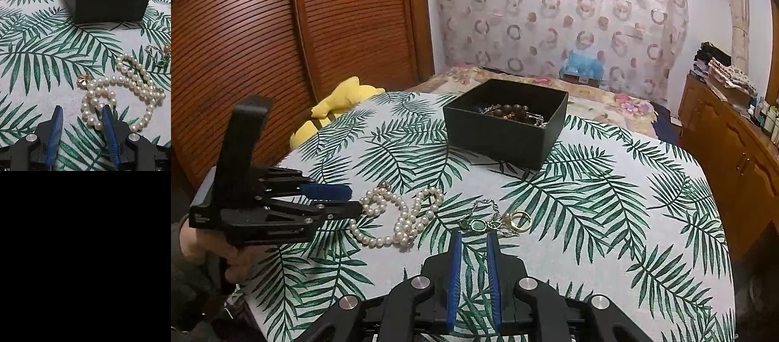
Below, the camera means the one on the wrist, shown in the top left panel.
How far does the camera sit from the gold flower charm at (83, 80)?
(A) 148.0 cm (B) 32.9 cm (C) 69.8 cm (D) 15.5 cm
D
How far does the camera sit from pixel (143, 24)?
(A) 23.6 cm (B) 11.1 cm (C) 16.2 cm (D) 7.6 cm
A
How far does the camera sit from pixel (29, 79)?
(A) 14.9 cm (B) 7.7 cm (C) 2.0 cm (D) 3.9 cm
A
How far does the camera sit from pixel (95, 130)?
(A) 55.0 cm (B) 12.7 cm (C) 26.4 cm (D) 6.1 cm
B
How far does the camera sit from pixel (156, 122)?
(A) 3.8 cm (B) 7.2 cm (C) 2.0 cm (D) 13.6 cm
D
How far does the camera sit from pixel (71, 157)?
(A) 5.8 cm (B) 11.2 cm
B
